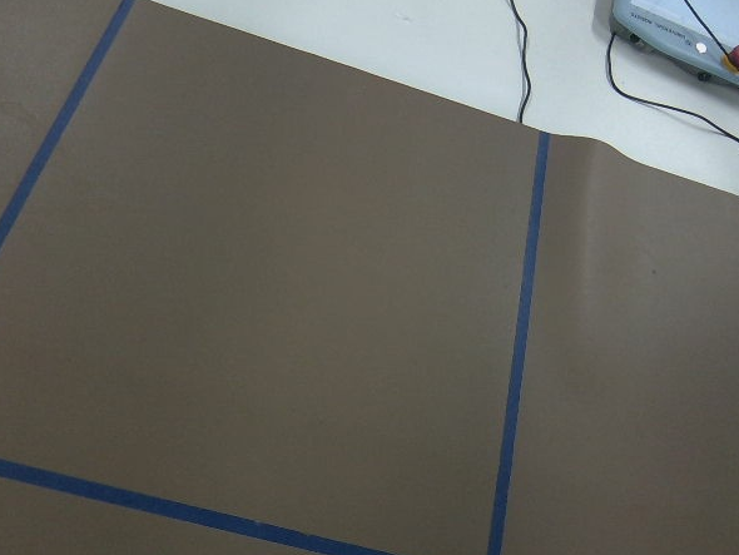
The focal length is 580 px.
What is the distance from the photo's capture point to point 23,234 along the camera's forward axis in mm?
421

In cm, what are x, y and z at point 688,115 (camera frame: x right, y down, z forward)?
(41.8, -21.2, 76.8)

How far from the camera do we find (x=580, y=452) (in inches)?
17.66

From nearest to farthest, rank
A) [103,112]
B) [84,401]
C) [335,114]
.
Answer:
1. [84,401]
2. [103,112]
3. [335,114]

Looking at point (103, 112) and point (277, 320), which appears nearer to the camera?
point (277, 320)

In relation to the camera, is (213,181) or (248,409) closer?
(248,409)

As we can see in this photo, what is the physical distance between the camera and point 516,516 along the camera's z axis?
1.378 feet

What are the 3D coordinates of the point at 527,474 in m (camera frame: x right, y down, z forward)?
(0.119, 0.147, 0.434)

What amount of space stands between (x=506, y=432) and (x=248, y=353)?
0.667ft

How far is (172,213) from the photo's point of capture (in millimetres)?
452

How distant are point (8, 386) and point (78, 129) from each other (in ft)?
0.673

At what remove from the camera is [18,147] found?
0.445 metres

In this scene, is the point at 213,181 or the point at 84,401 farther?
the point at 213,181

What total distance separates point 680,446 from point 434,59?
49.8 cm

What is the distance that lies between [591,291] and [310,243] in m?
0.247

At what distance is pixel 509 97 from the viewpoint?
71.3cm

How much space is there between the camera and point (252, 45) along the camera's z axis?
1.731 feet

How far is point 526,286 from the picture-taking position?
494 millimetres

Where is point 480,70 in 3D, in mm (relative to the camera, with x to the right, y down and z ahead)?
(136, -253, 718)

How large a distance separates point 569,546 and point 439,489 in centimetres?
10.5

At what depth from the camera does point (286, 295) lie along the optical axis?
0.446 meters

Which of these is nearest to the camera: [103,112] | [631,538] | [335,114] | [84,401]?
[84,401]

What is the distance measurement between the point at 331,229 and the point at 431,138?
13.6 cm
